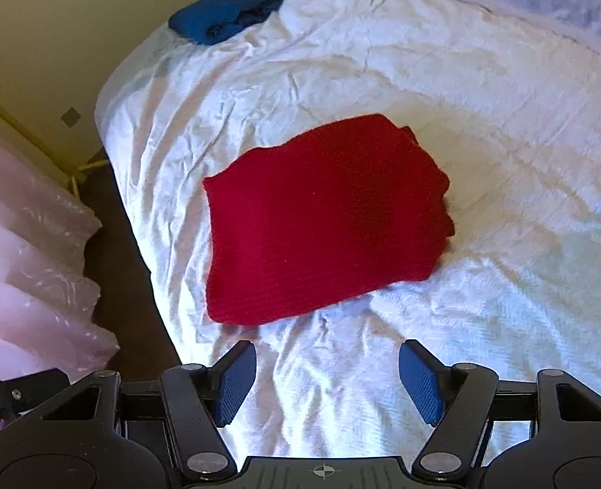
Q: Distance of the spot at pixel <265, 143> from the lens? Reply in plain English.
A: The estimated depth of the spot at pixel <265, 143> from the camera is 595 mm.
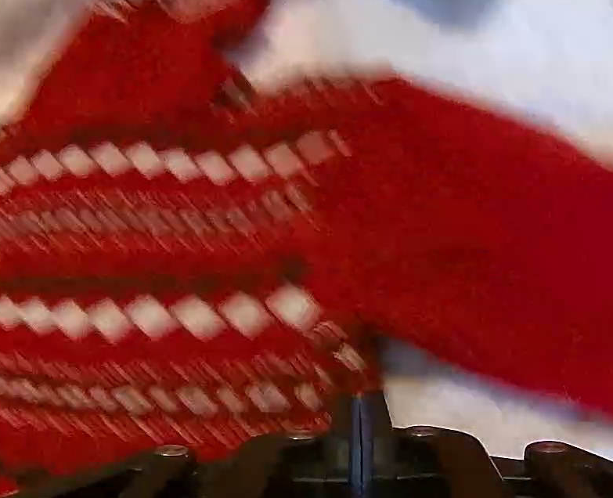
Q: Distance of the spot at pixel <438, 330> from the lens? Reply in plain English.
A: The estimated depth of the spot at pixel <438, 330> from the camera is 174 mm.
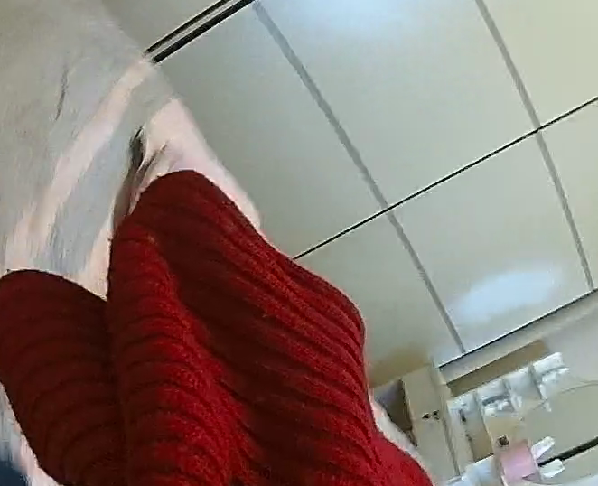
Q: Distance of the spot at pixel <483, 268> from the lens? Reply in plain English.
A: The estimated depth of the spot at pixel <483, 268> from the camera is 2471 mm.
